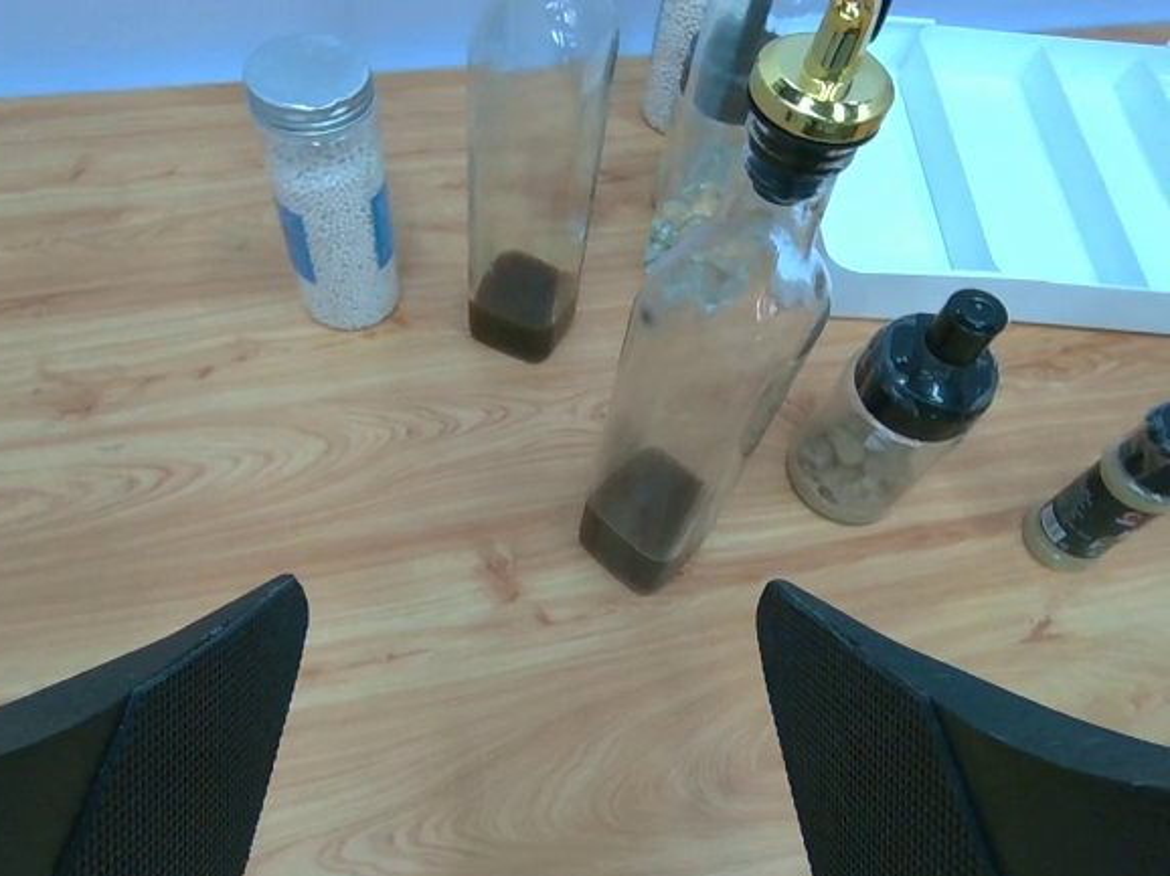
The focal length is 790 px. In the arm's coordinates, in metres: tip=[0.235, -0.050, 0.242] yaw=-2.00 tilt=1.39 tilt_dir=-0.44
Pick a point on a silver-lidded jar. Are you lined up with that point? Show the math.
Silver-lidded jar: pixel (308, 81)
Going straight down, the gripper lands at: (507, 803)
Offset right in the image ≈ -0.098 m
Offset up in the image ≈ 0.282 m
Image right, in the arm's axes = (cos(yaw), sin(yaw)) = (cos(-2.00), sin(-2.00)) = (-0.416, -0.909)
Image up, in the arm's axes = (-sin(yaw), cos(yaw)) = (0.909, -0.416)
Move = offset right × image right + offset up × image up = -0.098 × (-0.416, -0.909) + 0.282 × (0.909, -0.416) = (0.297, -0.028) m
Target = tip + move = (0.235, -0.050) + (0.297, -0.028) = (0.532, -0.078) m
Distance to move = √(0.297² + (-0.028)²) = 0.298 m
Lined up (within 0.02 m)? 0.298 ≥ 0.02, so no
